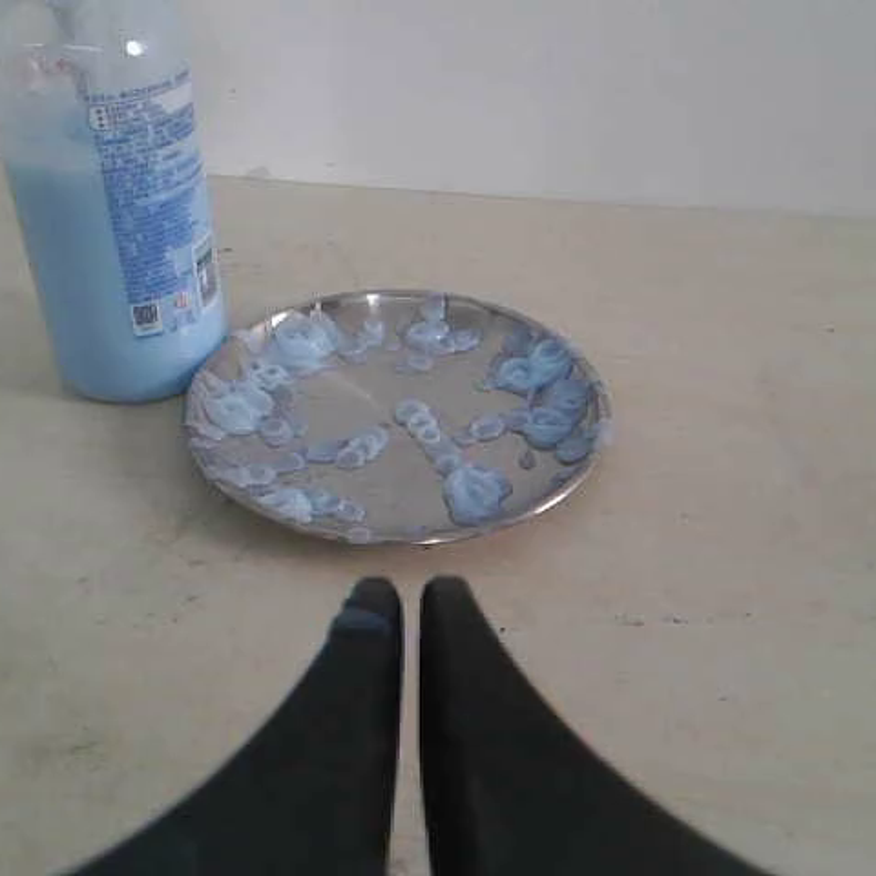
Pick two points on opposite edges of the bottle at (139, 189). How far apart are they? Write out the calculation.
Real span ≈ 8.4 cm
Edge pixels: (15, 209), (207, 179)
Span in the image = sqrt((207 - 15)^2 + (209 - 179)^2) = 194 px
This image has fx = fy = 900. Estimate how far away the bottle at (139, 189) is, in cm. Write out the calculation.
Depth = focal length * real span / span in the image = 900 * 8.4 / 194 = 39.0 cm
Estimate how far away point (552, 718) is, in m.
0.083
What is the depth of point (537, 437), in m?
0.429
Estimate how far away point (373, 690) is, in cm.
8.6
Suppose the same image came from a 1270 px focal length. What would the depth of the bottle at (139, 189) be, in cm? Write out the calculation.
Depth = focal length * real span / span in the image = 1270 * 8.4 / 194 = 55.0 cm
